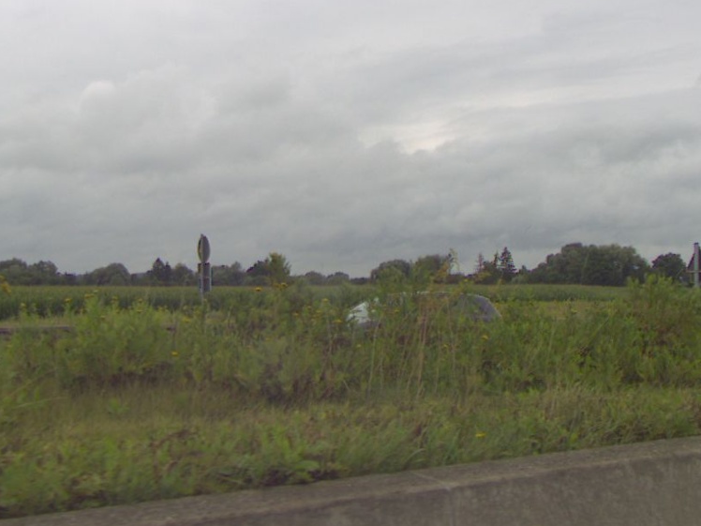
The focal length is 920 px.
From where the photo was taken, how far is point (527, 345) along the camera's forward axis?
5.62 metres

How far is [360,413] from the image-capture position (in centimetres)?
374

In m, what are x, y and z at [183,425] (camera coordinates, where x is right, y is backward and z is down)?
(-0.66, -3.60, 0.62)

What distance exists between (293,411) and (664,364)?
3141 mm

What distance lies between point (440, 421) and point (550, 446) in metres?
0.42

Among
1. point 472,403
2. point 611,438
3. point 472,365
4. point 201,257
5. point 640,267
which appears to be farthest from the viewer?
point 201,257

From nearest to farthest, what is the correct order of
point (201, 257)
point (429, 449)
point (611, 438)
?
point (429, 449) < point (611, 438) < point (201, 257)

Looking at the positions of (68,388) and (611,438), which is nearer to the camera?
(611,438)

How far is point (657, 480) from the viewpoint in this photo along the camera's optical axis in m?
3.12

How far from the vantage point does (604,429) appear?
3499 millimetres

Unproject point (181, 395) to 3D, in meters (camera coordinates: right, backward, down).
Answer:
(-0.76, -4.05, 0.57)

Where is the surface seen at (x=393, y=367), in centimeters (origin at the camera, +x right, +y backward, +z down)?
(22, -508, 54)

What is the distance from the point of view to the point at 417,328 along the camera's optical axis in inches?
226

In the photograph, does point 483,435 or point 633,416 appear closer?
point 483,435

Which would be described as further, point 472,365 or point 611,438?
point 472,365

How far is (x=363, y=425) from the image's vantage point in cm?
307

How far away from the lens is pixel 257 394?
4.33 m

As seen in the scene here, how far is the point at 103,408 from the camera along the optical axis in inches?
152

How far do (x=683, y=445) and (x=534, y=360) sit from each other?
2328mm

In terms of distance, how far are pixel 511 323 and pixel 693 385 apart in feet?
3.84

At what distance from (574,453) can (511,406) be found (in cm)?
81

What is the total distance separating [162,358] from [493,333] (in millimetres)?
2166

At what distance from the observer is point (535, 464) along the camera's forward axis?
9.31 ft
